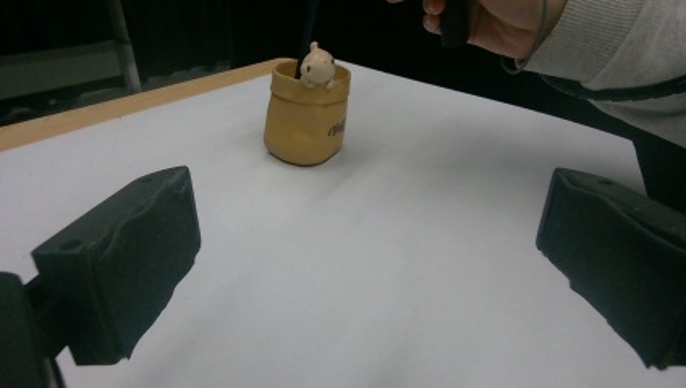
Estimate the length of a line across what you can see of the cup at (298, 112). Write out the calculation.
Physical size ≈ 7.3 cm
Endpoints: (267, 109), (345, 118)
Size in the image = √((345 − 267)² + (118 − 109)²) = 79 px
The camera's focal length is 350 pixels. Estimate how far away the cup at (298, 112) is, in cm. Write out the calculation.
Depth = focal length × physical size ÷ size in the image = 350 × 7.3 ÷ 79 = 32.3 cm
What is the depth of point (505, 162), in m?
0.383
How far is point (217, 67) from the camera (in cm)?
256.4
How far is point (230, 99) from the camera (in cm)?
44.9
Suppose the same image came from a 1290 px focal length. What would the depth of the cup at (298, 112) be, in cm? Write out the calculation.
Depth = focal length × physical size ÷ size in the image = 1290 × 7.3 ÷ 79 = 119.2 cm
